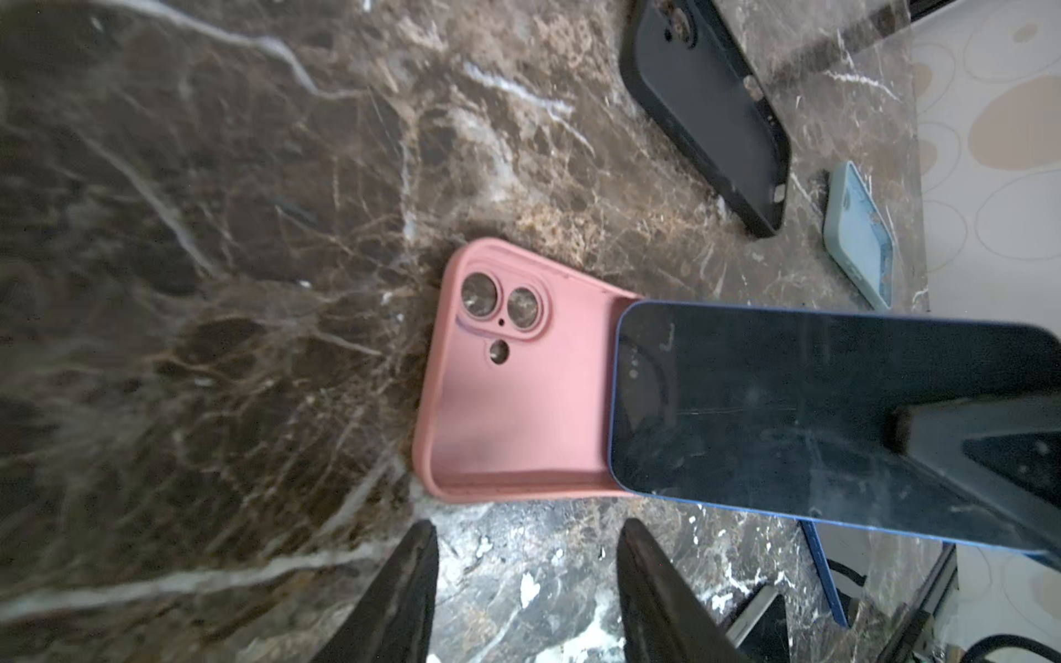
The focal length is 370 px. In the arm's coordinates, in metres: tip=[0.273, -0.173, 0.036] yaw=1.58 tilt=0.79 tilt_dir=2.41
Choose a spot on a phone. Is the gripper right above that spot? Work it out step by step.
Phone: at (804, 413)
Spot straight below the gripper: (469, 508)
Error right in the picture ≈ 0.105 m
Error up in the picture ≈ 0.025 m
Picture right, in the arm's axes = (cos(yaw), sin(yaw)) = (cos(1.58), sin(1.58)) = (-0.009, 1.000)
Picture up, in the arm's axes = (-sin(yaw), cos(yaw)) = (-1.000, -0.009)
Move = error right · picture right + error up · picture up = 0.105 · (-0.009, 1.000) + 0.025 · (-1.000, -0.009) = (-0.026, 0.105) m
New position = tip + move = (0.273, -0.173) + (-0.026, 0.105) = (0.247, -0.068) m
Distance to move = √((-0.026)² + 0.105²) = 0.108 m
Lined up (within 0.02 m)? 0.108 ≥ 0.02, so no
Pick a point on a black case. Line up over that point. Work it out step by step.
Black case: at (706, 109)
Spot straight below the gripper: (469, 508)
Error right in the picture ≈ 0.136 m
Error up in the picture ≈ 0.170 m
Picture right, in the arm's axes = (cos(yaw), sin(yaw)) = (cos(1.58), sin(1.58)) = (-0.009, 1.000)
Picture up, in the arm's axes = (-sin(yaw), cos(yaw)) = (-1.000, -0.009)
Move = error right · picture right + error up · picture up = 0.136 · (-0.009, 1.000) + 0.170 · (-1.000, -0.009) = (-0.171, 0.134) m
New position = tip + move = (0.273, -0.173) + (-0.171, 0.134) = (0.102, -0.039) m
Distance to move = √((-0.171)² + 0.134²) = 0.217 m
Lined up already (within 0.02 m)? 0.217 ≥ 0.02, so no
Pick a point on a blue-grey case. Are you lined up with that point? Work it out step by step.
Blue-grey case: at (861, 235)
Spot straight below the gripper: (469, 508)
Error right in the picture ≈ 0.385 m
Error up in the picture ≈ 0.148 m
Picture right, in the arm's axes = (cos(yaw), sin(yaw)) = (cos(1.58), sin(1.58)) = (-0.009, 1.000)
Picture up, in the arm's axes = (-sin(yaw), cos(yaw)) = (-1.000, -0.009)
Move = error right · picture right + error up · picture up = 0.385 · (-0.009, 1.000) + 0.148 · (-1.000, -0.009) = (-0.151, 0.384) m
New position = tip + move = (0.273, -0.173) + (-0.151, 0.384) = (0.122, 0.211) m
Distance to move = √((-0.151)² + 0.384²) = 0.413 m
Lined up (within 0.02 m)? 0.413 ≥ 0.02, so no
